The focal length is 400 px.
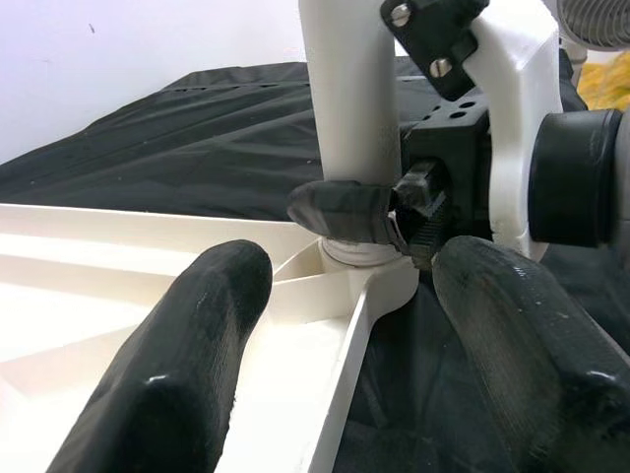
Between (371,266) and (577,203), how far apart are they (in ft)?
0.285

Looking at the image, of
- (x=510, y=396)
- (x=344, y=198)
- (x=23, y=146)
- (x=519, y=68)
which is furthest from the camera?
(x=23, y=146)

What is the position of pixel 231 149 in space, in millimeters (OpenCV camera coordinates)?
(-91, -89, 422)

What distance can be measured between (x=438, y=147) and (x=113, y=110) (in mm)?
638

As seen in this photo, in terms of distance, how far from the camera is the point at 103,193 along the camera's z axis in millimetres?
372

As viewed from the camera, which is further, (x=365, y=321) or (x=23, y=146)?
(x=23, y=146)

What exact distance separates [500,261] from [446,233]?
5.9 cm

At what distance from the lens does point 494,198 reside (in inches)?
4.60

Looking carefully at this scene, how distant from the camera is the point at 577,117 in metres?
0.117

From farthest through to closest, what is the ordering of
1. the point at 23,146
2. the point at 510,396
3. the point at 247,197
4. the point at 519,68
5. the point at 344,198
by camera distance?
the point at 23,146
the point at 247,197
the point at 344,198
the point at 519,68
the point at 510,396

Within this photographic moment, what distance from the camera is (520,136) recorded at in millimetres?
111

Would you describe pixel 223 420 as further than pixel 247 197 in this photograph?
No

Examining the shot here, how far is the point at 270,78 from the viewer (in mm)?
634

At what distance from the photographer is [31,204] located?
1.248 feet

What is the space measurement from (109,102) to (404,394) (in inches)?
25.08

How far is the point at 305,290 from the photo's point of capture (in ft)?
0.612

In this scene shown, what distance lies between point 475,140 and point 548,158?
0.021m

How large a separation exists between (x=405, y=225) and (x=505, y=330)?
0.072 meters

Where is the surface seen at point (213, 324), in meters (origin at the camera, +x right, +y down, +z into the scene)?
(-0.017, 0.015, 0.065)

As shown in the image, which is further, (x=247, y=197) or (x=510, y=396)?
(x=247, y=197)

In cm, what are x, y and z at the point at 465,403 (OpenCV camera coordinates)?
(6.1, 7.0, 16.7)

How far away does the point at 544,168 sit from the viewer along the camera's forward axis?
0.374ft

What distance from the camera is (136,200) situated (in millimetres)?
350
